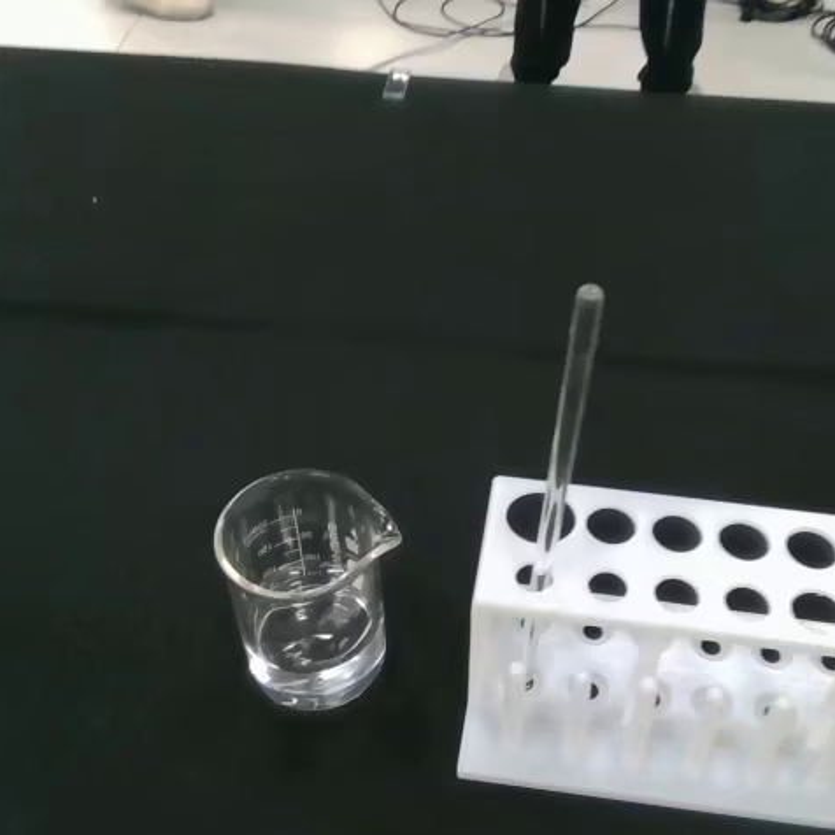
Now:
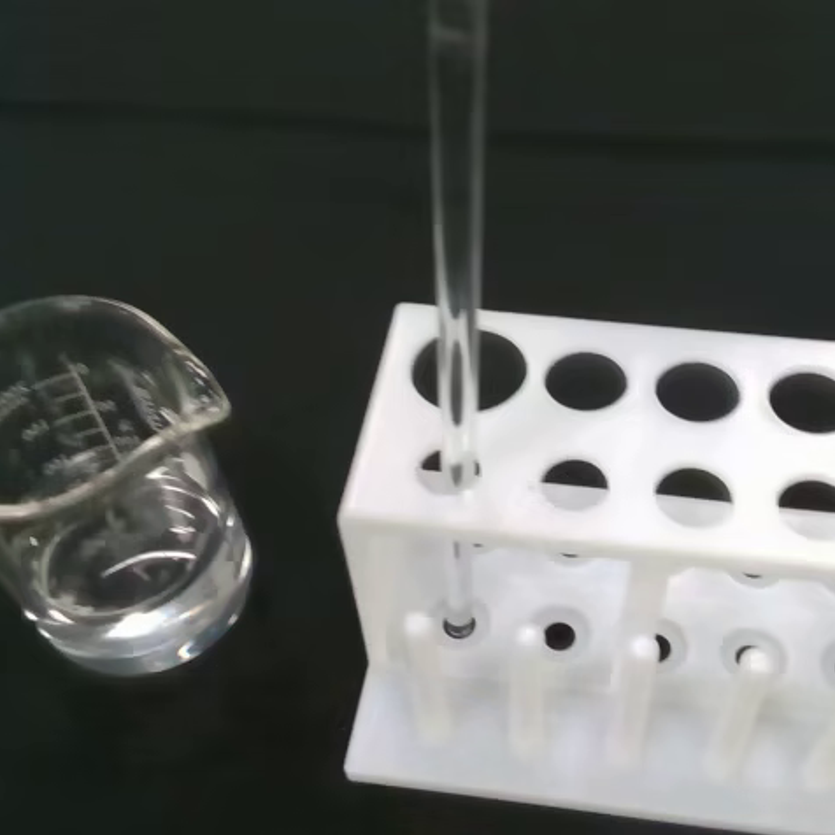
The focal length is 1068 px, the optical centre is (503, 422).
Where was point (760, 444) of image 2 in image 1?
[714, 566]
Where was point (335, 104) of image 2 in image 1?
[418, 324]
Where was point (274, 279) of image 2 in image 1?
[384, 450]
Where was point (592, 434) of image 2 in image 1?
[615, 557]
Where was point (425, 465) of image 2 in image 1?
[518, 575]
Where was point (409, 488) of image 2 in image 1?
[512, 587]
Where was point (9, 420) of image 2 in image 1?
[255, 541]
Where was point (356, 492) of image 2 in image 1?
[481, 589]
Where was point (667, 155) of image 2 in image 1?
[651, 366]
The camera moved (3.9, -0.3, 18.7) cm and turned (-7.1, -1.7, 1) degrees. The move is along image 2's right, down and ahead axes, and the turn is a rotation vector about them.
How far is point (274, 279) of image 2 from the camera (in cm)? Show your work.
Same point in image 1: (384, 450)
Lens distortion: small
Without the rotation = (384, 450) rotated by (7.1, 1.7, -1) degrees = (415, 319)
Disparity in x = 415 − 274 = 141 px
Pixels from centre = 415 − 503 = -88 px
Depth = (focal length × move right − pixels from centre × move ahead) ÷ disparity = (1068 × 3.9 − (-88) × 18.7) ÷ 141 = (4165.2 − (-1645.6)) ÷ 141 = 5810.8 ÷ 141 = 41.2 cm
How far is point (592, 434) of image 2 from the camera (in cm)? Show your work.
Same point in image 1: (615, 557)
Lens distortion: small
Without the rotation = (615, 557) rotated by (7.1, 1.7, -1) degrees = (647, 422)
Disparity in x = 647 − 592 = 55 px
Pixels from centre = 647 − 503 = 144 px
Depth = (focal length × move right − pixels from centre × move ahead) ÷ disparity = (1068 × 3.9 − 144 × 18.7) ÷ 55 = (4165.2 − 2692.8) ÷ 55 = 1472.4 ÷ 55 = 26.8 cm
